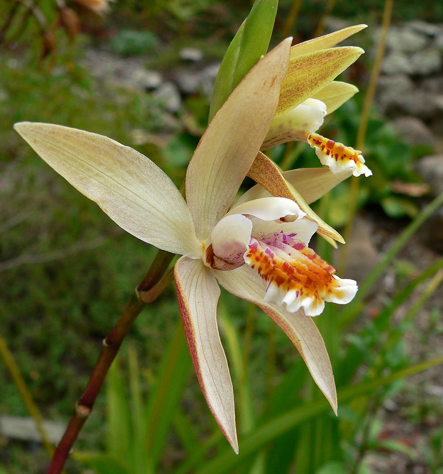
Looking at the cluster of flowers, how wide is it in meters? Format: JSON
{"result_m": 0.108}
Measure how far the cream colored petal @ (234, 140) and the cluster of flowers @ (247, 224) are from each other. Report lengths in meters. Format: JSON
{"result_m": 0.023}
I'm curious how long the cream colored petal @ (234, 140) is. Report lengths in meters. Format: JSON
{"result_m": 0.059}
